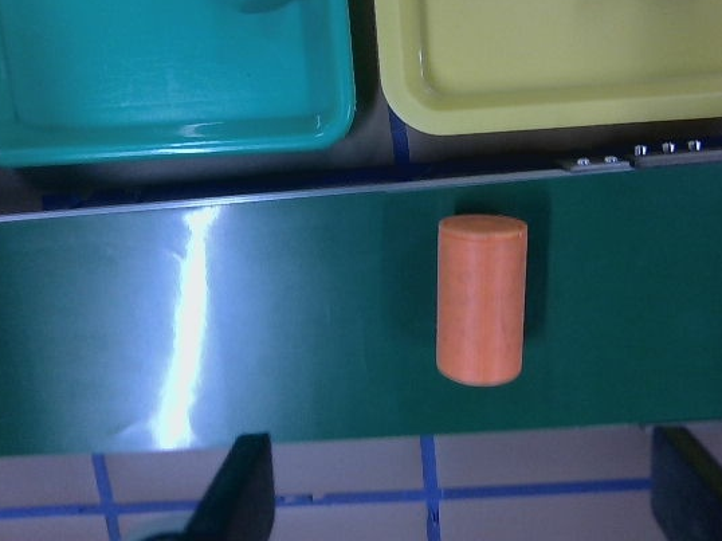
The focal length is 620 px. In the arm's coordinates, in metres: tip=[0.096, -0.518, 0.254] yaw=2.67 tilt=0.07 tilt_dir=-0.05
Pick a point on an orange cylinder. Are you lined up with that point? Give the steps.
Orange cylinder: pixel (482, 246)
Where the gripper would land: (457, 293)
Offset right in the picture ~ 0.013 m
Offset up in the picture ~ 0.025 m
Picture right, in the arm's axes = (cos(yaw), sin(yaw)) = (cos(2.67), sin(2.67)) = (-0.891, 0.454)
Picture up, in the arm's axes = (-sin(yaw), cos(yaw)) = (-0.454, -0.891)
Move = offset right * picture right + offset up * picture up = 0.013 * (-0.891, 0.454) + 0.025 * (-0.454, -0.891) = (-0.023, -0.016) m
Goal = tip + move = (0.096, -0.518) + (-0.023, -0.016) = (0.073, -0.534) m
Distance to move = sqrt((-0.023)**2 + (-0.016)**2) = 0.028 m
Lined up (within 0.02 m)? 0.028 >= 0.02, so no
